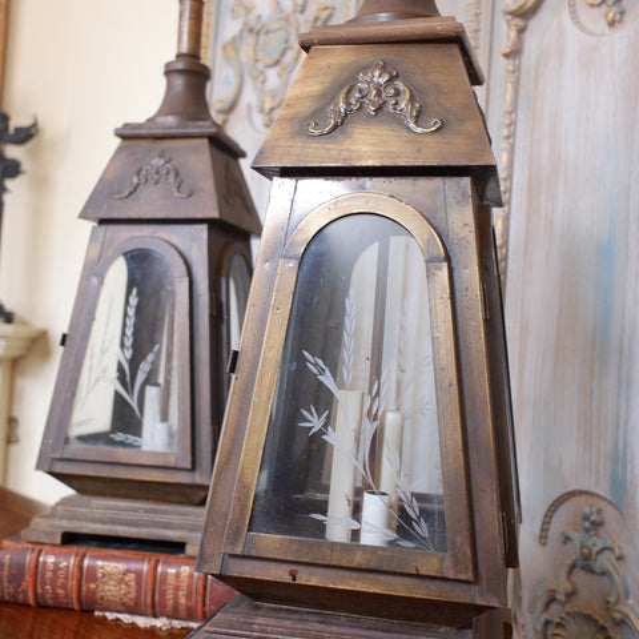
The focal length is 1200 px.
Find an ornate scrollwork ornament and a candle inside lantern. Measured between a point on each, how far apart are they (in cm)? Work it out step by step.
Ornate scrollwork ornament: pixel (376, 101), depth ≈ 83.4 cm
Candle inside lantern: pixel (390, 455), depth ≈ 81.7 cm
Difference across the image ≈ 24.5 cm
Depth difference = 83.4 - 81.7 = 1.7 cm
Straight-line distance = √(difference across the image² + depth difference²) = √(24.5² + 1.7²) = 24.6 cm
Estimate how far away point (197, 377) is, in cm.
103.2
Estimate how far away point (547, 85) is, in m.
1.177
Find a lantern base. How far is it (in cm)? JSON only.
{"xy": [119, 522], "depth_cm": 101.8}
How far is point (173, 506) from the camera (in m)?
1.031
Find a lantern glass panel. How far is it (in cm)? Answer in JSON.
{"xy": [356, 397], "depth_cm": 82.6}
